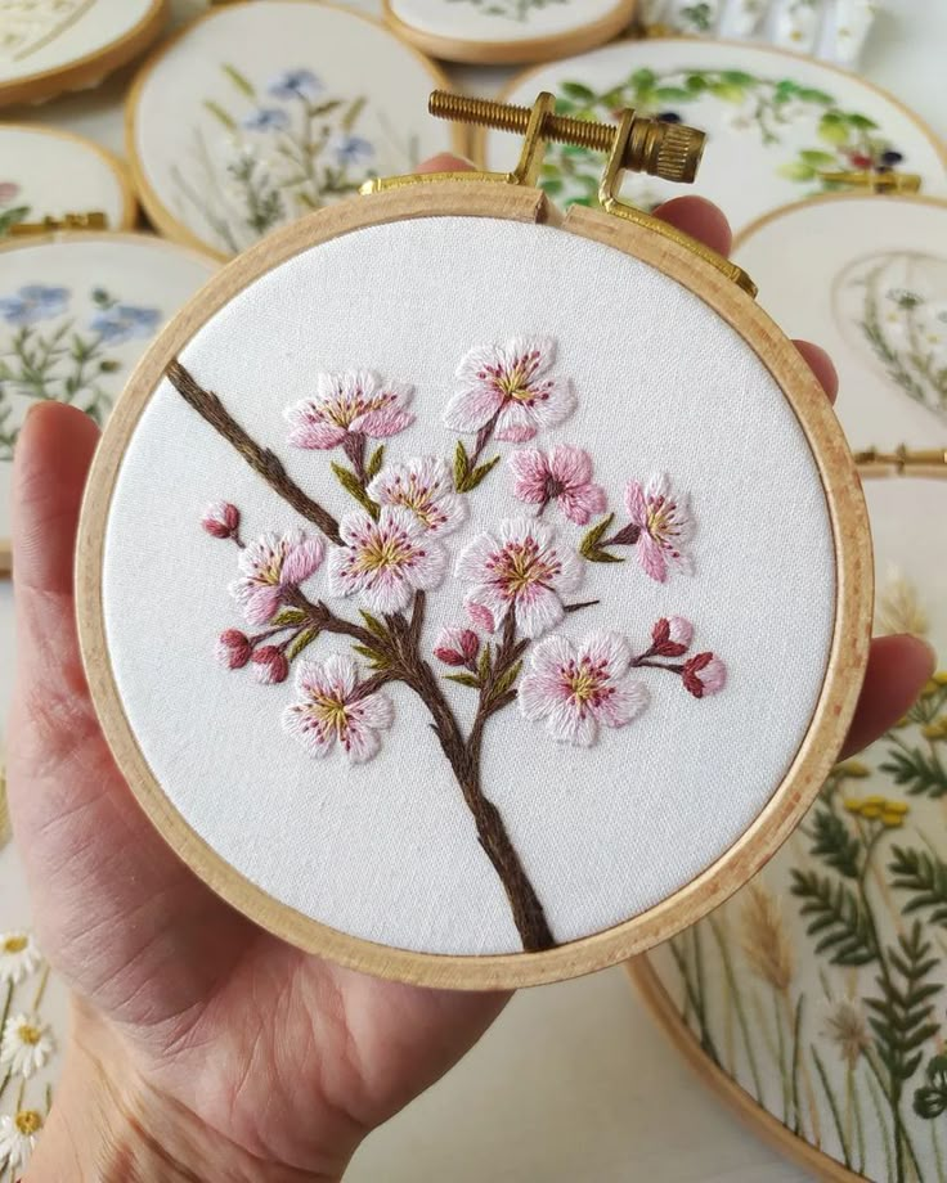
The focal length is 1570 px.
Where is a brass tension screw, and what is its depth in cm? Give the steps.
Position in the image: (595, 136)
Edges: (430, 100), (700, 157)
Size in pixels = √((700 - 430)² + (157 - 100)²) = 276 px
Actual size ≈ 4.4 cm
Depth = focal length · actual size / size in pixels = 1570 · 4.4 / 276 = 25.0 cm
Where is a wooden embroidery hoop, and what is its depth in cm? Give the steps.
Position in the image: (829, 468)
Edges: (488, 983), (546, 95)
Size in pixels = √((546 - 488)² + (983 - 95)²) = 890 px
Actual size ≈ 13.9 cm
Depth = focal length · actual size / size in pixels = 1570 · 13.9 / 890 = 24.5 cm
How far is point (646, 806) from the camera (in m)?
0.24
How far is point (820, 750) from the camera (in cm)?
24.1
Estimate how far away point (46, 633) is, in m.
0.30
